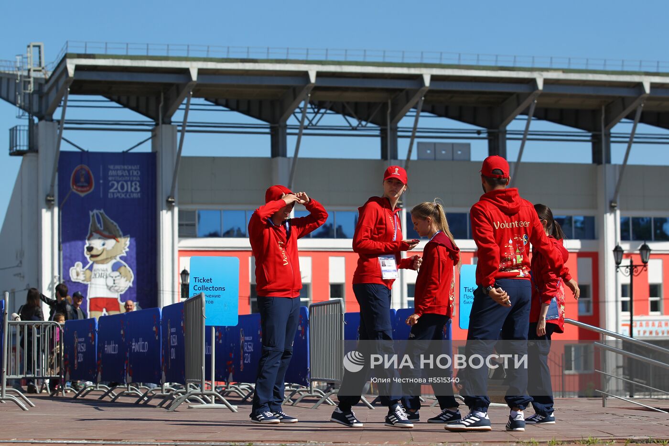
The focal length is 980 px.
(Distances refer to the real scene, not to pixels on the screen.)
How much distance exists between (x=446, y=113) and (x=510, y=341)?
38603 millimetres

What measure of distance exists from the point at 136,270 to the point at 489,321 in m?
34.5

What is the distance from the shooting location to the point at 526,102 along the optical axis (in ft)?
138

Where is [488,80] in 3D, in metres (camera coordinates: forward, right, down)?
(41.22, 6.49, -6.02)

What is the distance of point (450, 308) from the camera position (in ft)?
25.2

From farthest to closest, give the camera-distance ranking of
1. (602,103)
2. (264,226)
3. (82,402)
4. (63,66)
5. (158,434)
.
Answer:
(602,103), (63,66), (82,402), (264,226), (158,434)

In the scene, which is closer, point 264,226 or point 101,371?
point 264,226

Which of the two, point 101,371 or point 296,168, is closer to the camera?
point 101,371

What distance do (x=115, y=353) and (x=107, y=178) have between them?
91.5 ft

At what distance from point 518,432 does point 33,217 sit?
35.6m

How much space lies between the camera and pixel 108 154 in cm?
4056

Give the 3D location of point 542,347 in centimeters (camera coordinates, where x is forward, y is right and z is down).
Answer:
(760, 161, 97)

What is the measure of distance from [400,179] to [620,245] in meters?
39.2

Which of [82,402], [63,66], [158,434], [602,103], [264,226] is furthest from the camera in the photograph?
[602,103]

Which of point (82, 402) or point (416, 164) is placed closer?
point (82, 402)

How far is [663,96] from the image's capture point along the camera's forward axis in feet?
143

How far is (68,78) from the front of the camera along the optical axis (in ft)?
122

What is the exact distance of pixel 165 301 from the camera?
131ft

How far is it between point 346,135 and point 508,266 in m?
36.3

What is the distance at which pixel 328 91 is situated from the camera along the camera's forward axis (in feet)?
136

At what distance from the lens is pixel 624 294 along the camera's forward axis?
44438 millimetres

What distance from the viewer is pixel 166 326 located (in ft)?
38.8

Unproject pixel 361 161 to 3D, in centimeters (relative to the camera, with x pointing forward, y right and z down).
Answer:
(4344, 118, -271)
